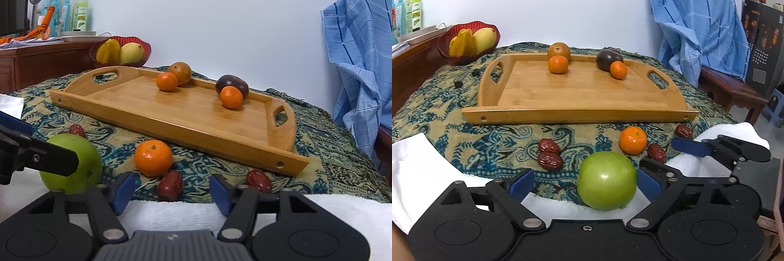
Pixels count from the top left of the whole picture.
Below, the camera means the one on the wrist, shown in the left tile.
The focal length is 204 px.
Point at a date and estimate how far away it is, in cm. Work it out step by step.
Pixel: (170, 185)
Edge pixels: (158, 184), (182, 187)
Size in the image = √((182 − 158)² + (187 − 184)²) = 24 px
True size ≈ 2.1 cm
Depth = focal length × true size ÷ size in the image = 204 × 2.1 ÷ 24 = 17.9 cm
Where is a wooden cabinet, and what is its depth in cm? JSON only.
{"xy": [26, 63], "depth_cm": 46.3}
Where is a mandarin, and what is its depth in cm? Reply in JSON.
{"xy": [153, 157], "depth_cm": 18.2}
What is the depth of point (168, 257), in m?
0.047
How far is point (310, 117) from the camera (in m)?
0.421
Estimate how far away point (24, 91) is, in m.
0.395
